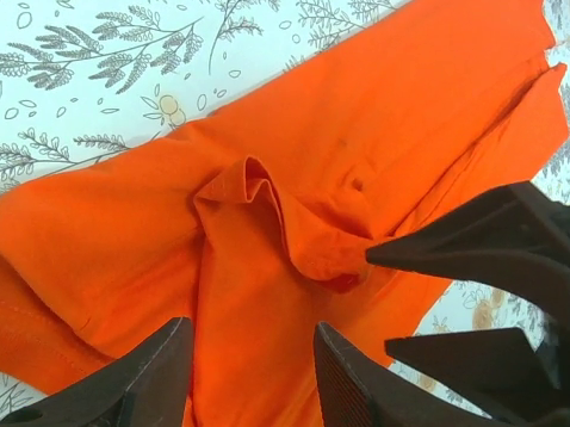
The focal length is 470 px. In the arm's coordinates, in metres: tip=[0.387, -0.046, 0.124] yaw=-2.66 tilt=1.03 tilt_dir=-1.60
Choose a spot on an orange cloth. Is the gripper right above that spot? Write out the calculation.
Orange cloth: at (236, 222)
Going straight down, the gripper lands at: (121, 305)
Gap right in the picture ≈ 0.064 m
Gap up in the picture ≈ 0.043 m
Picture right, in the arm's axes = (cos(yaw), sin(yaw)) = (cos(-2.66), sin(-2.66)) = (-0.886, -0.463)
Picture up, in the arm's axes = (-sin(yaw), cos(yaw)) = (0.463, -0.886)
Move = gap right × picture right + gap up × picture up = 0.064 × (-0.886, -0.463) + 0.043 × (0.463, -0.886) = (-0.037, -0.068) m
Goal = tip + move = (0.387, -0.046) + (-0.037, -0.068) = (0.350, -0.114) m
Length of the move = √((-0.037)² + (-0.068)²) = 0.077 m
Lined up (within 0.02 m)? 0.077 ≥ 0.02, so no
